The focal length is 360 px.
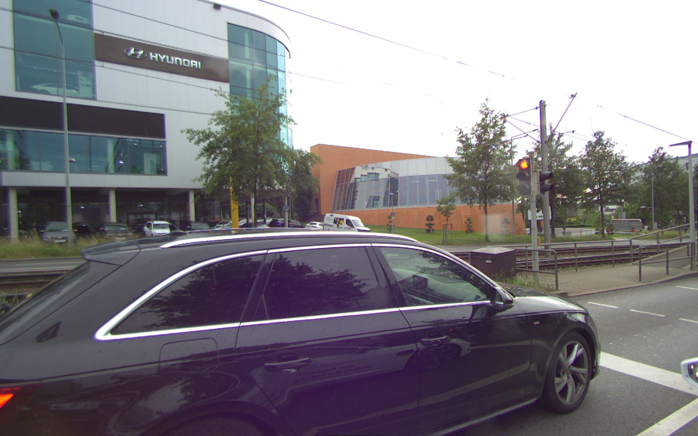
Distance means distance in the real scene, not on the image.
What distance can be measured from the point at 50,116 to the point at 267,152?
1766 centimetres

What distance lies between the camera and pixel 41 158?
87.6 feet

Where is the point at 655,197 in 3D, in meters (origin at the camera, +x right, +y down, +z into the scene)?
(50.69, -3.66, 59.69)

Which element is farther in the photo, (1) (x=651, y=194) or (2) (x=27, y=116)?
(1) (x=651, y=194)

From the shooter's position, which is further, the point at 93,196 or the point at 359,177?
the point at 359,177

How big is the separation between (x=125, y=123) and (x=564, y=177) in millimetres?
44847

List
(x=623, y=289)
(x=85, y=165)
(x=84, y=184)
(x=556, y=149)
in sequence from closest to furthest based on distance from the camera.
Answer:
1. (x=623, y=289)
2. (x=85, y=165)
3. (x=84, y=184)
4. (x=556, y=149)

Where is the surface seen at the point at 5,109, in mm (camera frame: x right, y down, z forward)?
(-24585, -7575, 25426)

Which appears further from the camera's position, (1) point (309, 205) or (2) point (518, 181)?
(1) point (309, 205)

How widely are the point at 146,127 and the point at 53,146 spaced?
6445mm

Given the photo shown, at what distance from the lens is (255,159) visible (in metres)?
23.3

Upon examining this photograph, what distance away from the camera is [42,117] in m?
26.5

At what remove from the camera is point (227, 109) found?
6.24 ft

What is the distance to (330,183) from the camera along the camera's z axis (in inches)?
2539

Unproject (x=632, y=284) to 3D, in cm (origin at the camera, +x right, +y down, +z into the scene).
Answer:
(700, 152, 892)

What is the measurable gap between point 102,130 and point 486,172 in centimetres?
3495

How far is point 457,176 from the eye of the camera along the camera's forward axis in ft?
115

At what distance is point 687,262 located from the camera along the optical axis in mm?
12030

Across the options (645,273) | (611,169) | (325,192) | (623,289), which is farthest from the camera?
(325,192)

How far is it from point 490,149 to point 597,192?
2506cm

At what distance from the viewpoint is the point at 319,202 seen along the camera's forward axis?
63.3m

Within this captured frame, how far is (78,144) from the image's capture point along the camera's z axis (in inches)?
1092

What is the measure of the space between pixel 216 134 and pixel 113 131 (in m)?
11.5
